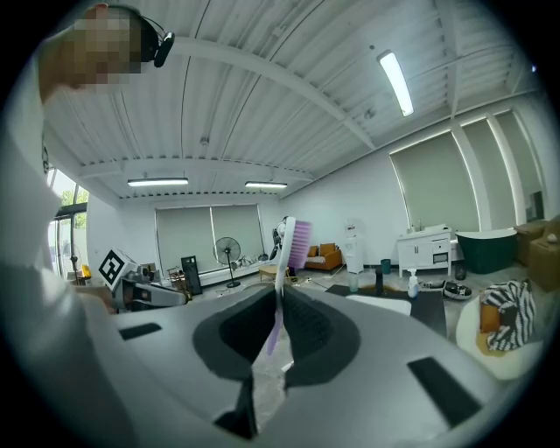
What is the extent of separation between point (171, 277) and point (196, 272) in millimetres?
748

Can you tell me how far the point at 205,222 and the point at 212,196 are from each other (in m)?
0.877

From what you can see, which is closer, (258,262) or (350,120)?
(350,120)

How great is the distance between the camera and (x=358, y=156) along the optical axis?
2.571 metres

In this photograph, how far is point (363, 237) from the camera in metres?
2.858

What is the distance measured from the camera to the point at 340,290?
2.970 ft

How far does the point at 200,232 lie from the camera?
12.352ft

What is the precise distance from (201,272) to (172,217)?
189.2 cm

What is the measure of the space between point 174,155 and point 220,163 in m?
0.833

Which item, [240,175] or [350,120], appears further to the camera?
[240,175]

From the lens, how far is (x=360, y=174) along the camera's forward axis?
2782 millimetres

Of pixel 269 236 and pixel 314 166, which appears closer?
pixel 314 166

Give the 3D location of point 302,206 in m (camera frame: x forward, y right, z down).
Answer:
(4.478, 0.818, -0.604)

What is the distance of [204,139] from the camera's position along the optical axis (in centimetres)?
162.4

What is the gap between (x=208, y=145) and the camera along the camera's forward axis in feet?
5.886

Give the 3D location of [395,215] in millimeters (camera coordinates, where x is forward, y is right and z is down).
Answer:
(2256, 2458, -167)

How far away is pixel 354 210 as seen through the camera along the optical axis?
3.010 m

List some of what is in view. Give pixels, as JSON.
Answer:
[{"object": "toothbrush", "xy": [290, 241]}]
